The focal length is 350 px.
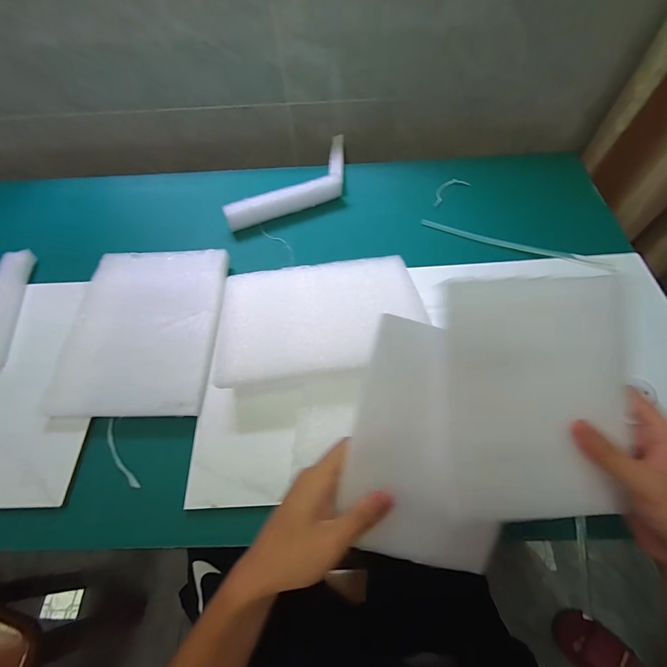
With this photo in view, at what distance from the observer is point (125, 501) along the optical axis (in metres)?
0.367

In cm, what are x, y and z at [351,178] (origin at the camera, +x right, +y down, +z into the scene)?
(3.2, -27.8, 63.3)

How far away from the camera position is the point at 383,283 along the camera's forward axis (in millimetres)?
450

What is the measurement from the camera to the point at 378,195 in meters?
0.615

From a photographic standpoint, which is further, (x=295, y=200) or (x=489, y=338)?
(x=295, y=200)

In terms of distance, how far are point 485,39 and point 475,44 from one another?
16mm

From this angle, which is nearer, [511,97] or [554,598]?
[511,97]

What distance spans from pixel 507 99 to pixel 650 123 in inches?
9.70

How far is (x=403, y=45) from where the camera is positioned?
63.2 centimetres

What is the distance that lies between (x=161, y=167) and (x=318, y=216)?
0.481 meters

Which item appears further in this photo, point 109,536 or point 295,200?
point 295,200

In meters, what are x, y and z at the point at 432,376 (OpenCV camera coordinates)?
(0.080, 0.035, 0.283)

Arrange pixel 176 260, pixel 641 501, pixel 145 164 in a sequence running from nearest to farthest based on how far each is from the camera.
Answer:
pixel 641 501, pixel 176 260, pixel 145 164

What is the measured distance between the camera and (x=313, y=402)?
0.384 metres

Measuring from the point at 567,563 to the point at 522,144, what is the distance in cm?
102.7

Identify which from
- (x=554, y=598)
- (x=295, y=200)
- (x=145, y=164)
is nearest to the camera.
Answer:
(x=295, y=200)

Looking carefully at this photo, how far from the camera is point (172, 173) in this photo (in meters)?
0.831

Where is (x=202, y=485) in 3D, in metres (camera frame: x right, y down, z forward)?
(-0.139, 0.160, 0.372)

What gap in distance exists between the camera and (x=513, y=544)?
0.977 metres

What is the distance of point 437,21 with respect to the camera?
0.600 m

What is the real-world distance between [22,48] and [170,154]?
0.881 feet

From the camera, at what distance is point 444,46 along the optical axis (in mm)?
629

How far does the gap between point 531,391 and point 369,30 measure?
66.5 cm
